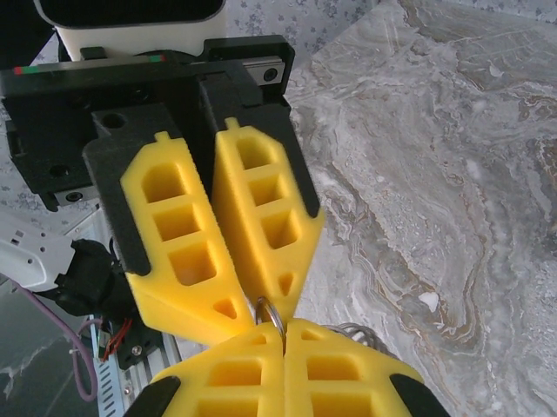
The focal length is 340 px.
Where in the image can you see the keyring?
(271, 315)

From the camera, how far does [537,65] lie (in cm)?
46.6

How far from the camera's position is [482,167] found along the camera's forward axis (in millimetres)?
419

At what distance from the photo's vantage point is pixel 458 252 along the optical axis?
37.6 cm

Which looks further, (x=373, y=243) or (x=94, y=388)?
(x=94, y=388)

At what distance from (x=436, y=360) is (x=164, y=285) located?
1.089 ft

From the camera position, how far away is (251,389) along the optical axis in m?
0.060

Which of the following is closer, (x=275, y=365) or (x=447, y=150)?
(x=275, y=365)

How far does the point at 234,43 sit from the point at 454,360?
34.2 cm

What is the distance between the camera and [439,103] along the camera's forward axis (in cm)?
50.2

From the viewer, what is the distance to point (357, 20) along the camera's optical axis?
73.0cm

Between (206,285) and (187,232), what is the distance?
1.8cm

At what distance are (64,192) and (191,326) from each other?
7.8 cm

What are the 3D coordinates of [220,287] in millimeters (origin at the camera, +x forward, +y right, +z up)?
(89, -16, -21)

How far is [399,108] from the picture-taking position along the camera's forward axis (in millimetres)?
530

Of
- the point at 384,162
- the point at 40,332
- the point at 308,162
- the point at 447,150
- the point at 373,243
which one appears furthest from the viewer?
the point at 40,332

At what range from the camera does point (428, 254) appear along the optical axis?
0.389 metres

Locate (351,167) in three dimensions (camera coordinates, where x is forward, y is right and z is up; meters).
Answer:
(0.507, 0.107, 0.062)
